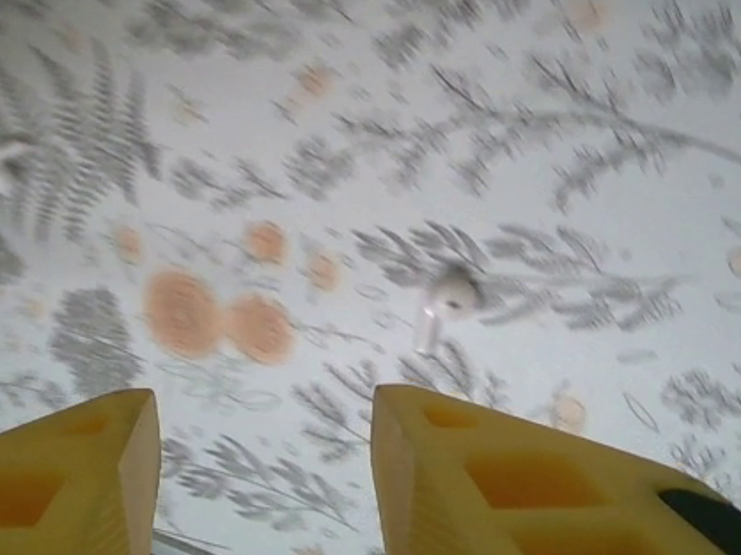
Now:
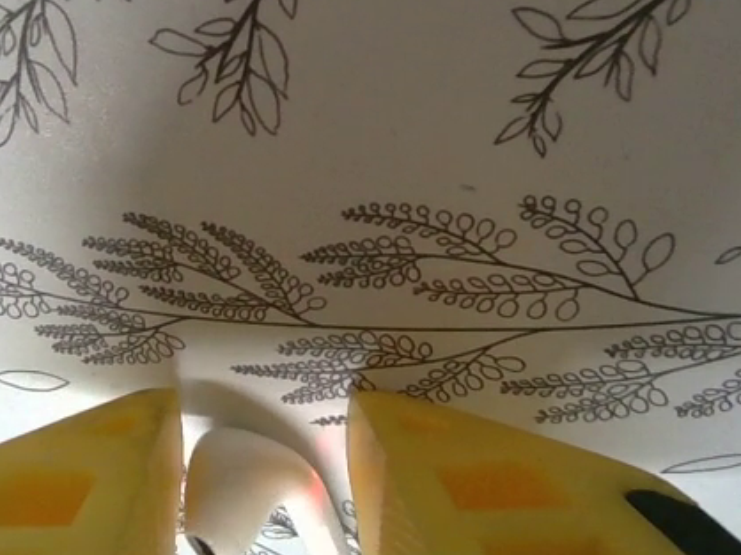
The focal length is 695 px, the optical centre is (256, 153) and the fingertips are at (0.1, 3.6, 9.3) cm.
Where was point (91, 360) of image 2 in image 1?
[399, 285]
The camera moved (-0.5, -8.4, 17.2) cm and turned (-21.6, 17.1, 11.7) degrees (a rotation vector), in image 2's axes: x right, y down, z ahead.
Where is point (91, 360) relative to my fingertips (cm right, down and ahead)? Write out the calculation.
Same point in image 1: (399, 285)
Lens distortion: small
With the camera's turn undone = (399, 285) rotated by (21.6, -17.1, -11.7) degrees = (185, 10)
Disparity in y = 10 - 360 = -350 px
Pixels from centre = 10 - 153 = -143 px
Depth = (focal length * move down - pixels from centre * move ahead) / disparity = (695 * (-8.4) - (-143) * 17.2) / (-350) = (-5838 - (-2459.6)) / (-350) = -3378.4 / (-350) = 9.7 cm
Right of the camera = (x - centre x) * depth / focal length = (91 - 256) * 9.7 / 695 = -2.3 cm
Down from the camera = (y - centre y) * depth / focal length = (360 - 153) * 9.7 / 695 = 2.9 cm
Offset = (right, down, depth) - fingertips = (-2.3, 2.9, 9.7) - (0.1, 3.6, 9.3) = (-2.4, -0.7, 0.4) cm
If I closed now, would that point be between the fingertips? maybe
